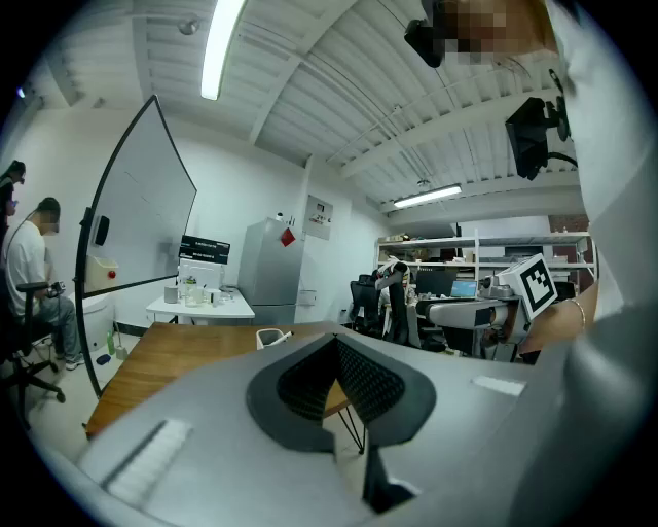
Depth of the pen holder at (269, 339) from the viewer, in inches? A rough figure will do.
Roughly 20 inches.

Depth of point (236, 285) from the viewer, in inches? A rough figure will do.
Roughly 67 inches.

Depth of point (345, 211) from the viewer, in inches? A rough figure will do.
Roughly 105 inches.

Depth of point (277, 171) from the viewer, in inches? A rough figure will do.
Roughly 82 inches.

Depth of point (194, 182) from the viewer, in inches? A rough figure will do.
Roughly 56 inches.

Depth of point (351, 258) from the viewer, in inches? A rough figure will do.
Roughly 119 inches.

